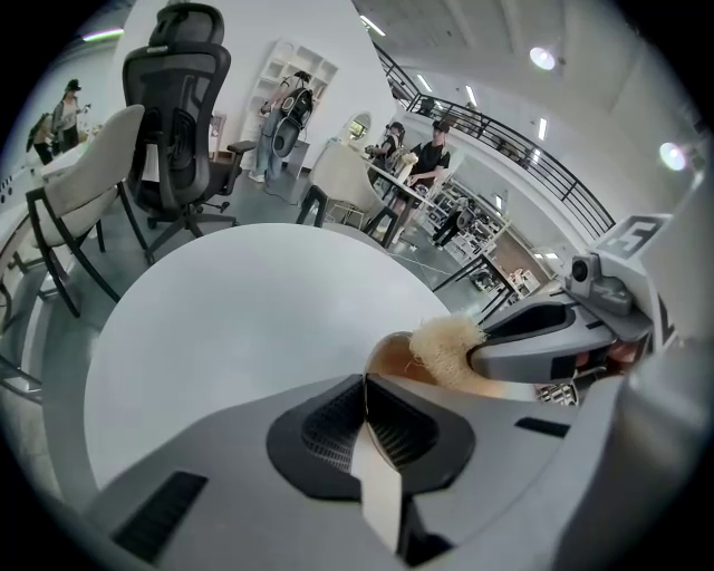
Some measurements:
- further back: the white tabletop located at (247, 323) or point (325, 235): Point (325, 235)
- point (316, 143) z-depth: 91.3 inches
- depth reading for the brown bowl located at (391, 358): 5.4 inches
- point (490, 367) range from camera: 3.7 inches
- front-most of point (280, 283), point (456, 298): Point (280, 283)
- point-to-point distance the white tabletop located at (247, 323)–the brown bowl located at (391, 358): 5.1 inches
